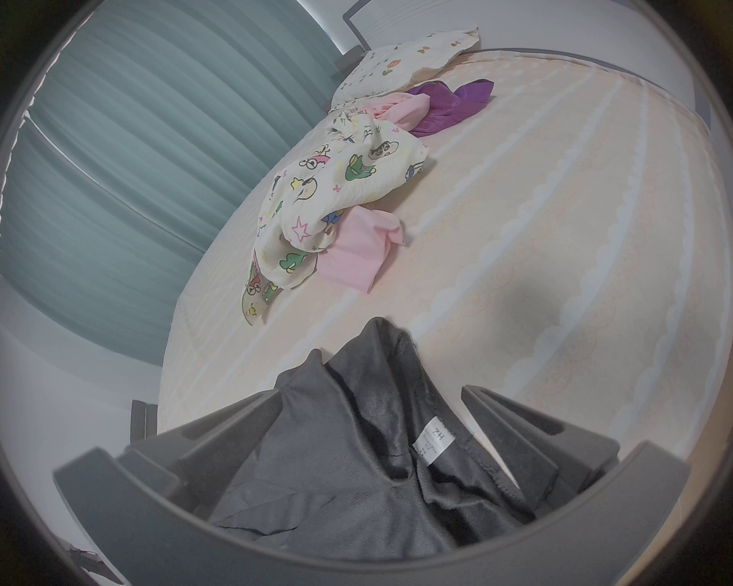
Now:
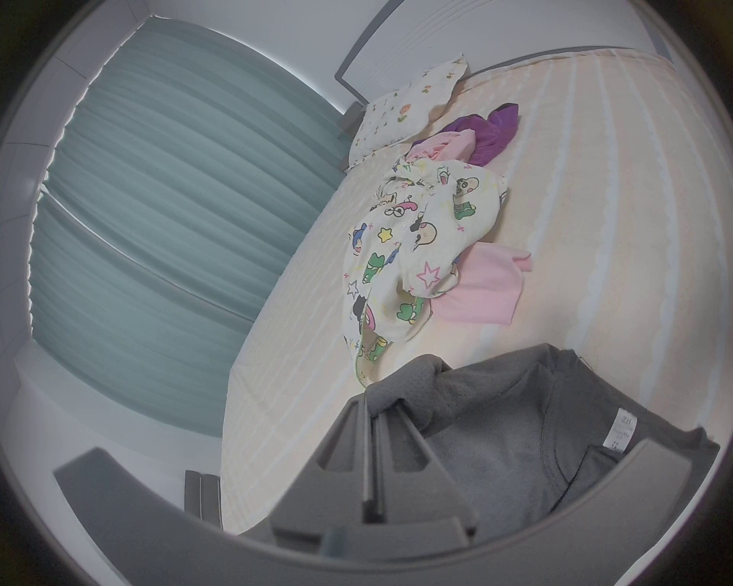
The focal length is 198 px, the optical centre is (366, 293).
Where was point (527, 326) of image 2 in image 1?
[381, 299]
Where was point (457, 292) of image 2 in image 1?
[335, 251]
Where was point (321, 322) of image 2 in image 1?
[247, 260]
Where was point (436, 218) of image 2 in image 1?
[322, 175]
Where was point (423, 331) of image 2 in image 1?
[307, 283]
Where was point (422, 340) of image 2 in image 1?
[303, 291]
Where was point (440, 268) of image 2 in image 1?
[308, 225]
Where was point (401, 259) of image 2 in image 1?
[282, 210]
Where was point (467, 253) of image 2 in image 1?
[345, 215]
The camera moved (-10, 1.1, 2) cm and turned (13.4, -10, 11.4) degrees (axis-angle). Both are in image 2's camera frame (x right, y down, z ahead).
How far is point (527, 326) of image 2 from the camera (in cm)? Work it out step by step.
Match in image 1: (381, 299)
Lens distortion: too large to triangulate
Depth by eye ≈ 15.3 cm
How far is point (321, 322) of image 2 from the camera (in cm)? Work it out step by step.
Match in image 1: (247, 260)
Lens distortion: too large to triangulate
Depth by eye ≈ 45.0 cm
